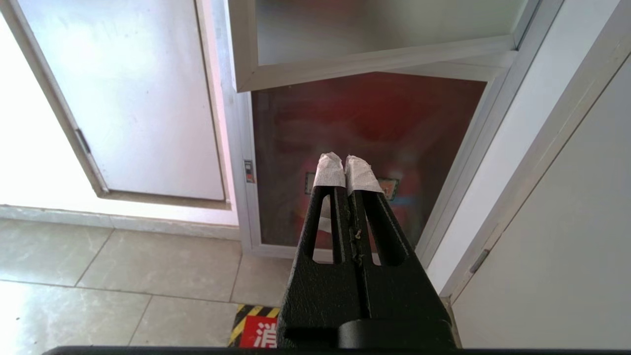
Q1. Is distance camera to the point at (543, 138) smaller than 200 cm? (Y/N)
A1. Y

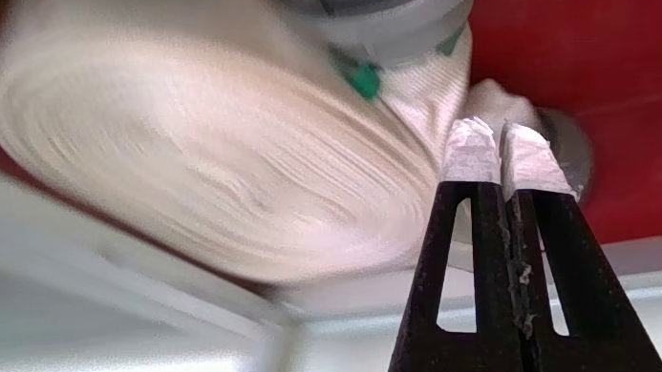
Q2. Is distance camera to the point at (310, 312) smaller than 30 cm? (Y/N)
A2. N

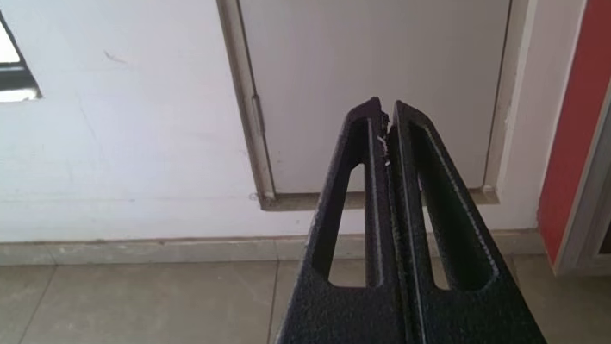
Q3. Is distance camera to the point at (430, 1) smaller than 220 cm? (Y/N)
A3. Y

